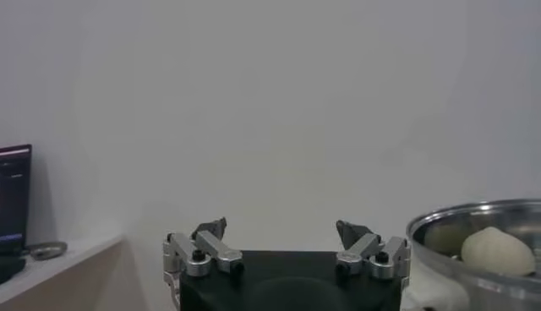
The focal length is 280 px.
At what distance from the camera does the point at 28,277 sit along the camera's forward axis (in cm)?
45.2

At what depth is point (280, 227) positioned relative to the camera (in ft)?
2.176

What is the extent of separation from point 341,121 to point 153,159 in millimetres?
459

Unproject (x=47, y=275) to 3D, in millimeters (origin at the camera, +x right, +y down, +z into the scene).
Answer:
(-387, 204, 475)

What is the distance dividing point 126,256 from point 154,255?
71 millimetres

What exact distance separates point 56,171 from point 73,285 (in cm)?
28.8

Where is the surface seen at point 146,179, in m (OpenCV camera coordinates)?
(-0.304, 0.056, 0.672)

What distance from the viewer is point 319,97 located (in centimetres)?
64.8

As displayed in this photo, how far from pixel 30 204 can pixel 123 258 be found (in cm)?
26.9

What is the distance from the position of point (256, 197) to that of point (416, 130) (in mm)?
403

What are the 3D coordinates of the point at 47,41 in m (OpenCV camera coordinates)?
(-0.546, -0.280, 0.671)

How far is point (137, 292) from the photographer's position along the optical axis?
26.87 inches

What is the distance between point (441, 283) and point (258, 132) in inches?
18.76

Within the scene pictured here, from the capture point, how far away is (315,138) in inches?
25.66

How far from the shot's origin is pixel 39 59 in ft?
2.210

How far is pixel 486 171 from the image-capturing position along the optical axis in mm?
630

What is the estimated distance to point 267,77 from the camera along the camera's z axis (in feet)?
2.142

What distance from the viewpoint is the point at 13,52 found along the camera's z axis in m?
0.675
